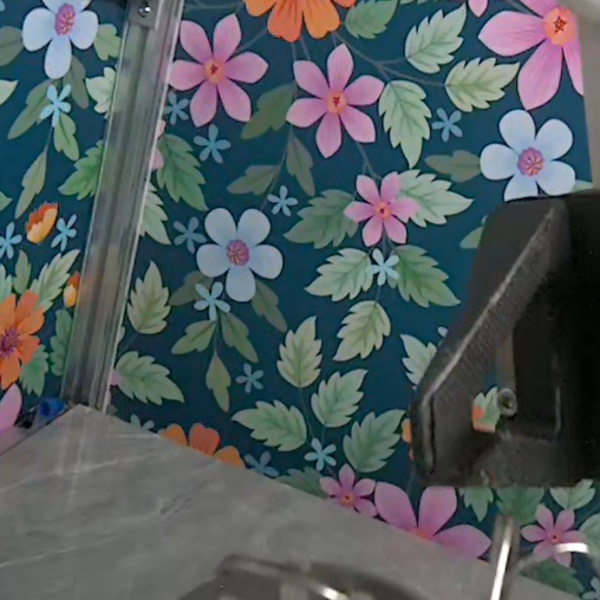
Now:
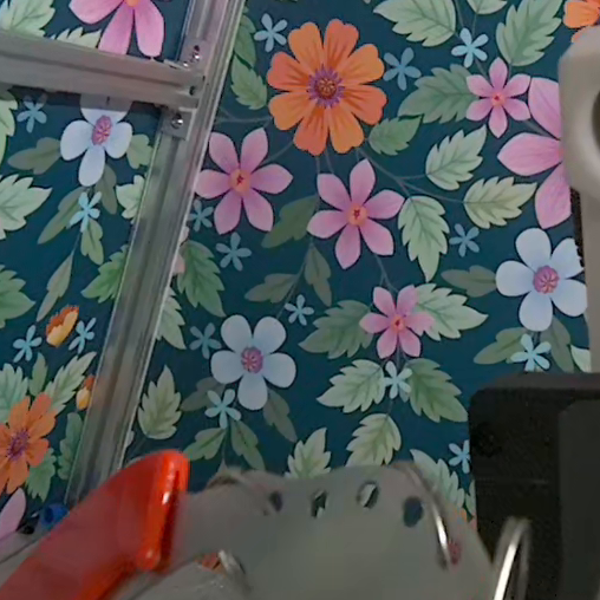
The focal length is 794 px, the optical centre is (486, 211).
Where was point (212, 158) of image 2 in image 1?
[183, 48]
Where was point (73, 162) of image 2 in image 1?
[38, 53]
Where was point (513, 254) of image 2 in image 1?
[497, 137]
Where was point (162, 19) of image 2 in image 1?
out of view
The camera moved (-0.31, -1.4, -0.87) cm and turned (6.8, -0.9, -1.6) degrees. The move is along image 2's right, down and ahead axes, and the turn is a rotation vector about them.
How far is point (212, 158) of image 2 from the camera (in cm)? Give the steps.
Match in image 1: (183, 48)
Lens distortion: small, but non-square pixels can throw off triangulation
Depth ≈ 78.7 cm
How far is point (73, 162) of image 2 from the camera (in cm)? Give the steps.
Match in image 1: (38, 53)
Lens distortion: small, but non-square pixels can throw off triangulation
Depth ≈ 66.0 cm
